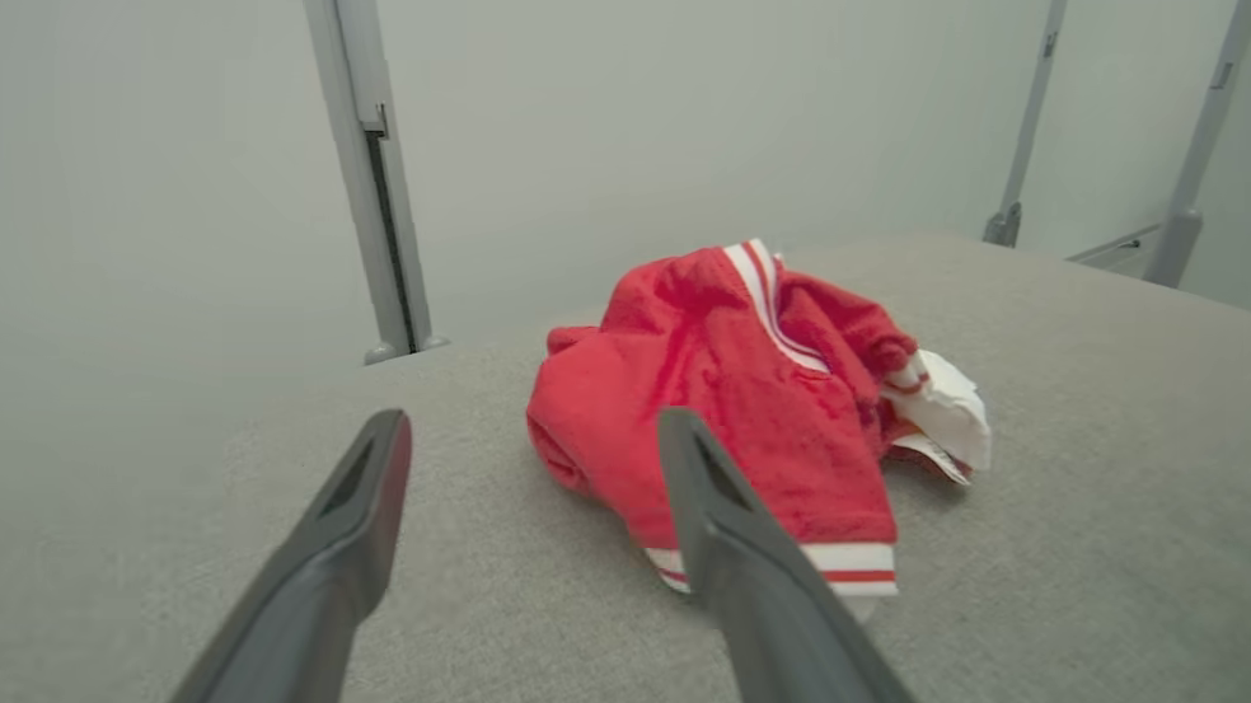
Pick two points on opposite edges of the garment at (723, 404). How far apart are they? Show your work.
Real size ≈ 15.1 cm
Opposite edges: (606, 311), (894, 542)
Size in the image = √((894 − 606)² + (542 − 311)²) = 369 px
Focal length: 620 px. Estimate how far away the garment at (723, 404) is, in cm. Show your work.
Distance from the camera = focal length × real size ÷ size in the image = 620 × 15.1 ÷ 369 = 25.4 cm
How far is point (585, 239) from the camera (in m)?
0.76
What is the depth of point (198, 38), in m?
0.54
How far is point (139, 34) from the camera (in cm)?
52.0
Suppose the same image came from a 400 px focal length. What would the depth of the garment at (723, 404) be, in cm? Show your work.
Distance from the camera = focal length × real size ÷ size in the image = 400 × 15.1 ÷ 369 = 16.4 cm
